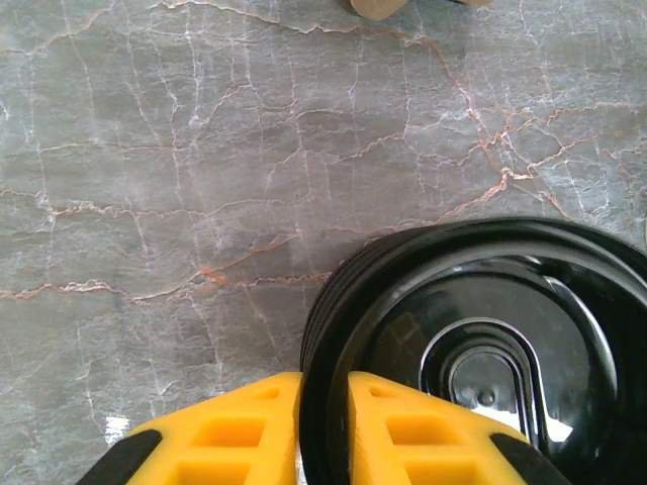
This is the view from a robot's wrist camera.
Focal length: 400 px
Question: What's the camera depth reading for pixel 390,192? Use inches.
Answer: ~6.1 inches

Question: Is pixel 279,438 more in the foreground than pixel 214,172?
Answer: Yes

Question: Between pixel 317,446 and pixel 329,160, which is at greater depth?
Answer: Pixel 329,160

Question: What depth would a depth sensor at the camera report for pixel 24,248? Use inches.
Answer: ~5.2 inches

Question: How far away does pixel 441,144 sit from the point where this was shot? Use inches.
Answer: ~6.2 inches

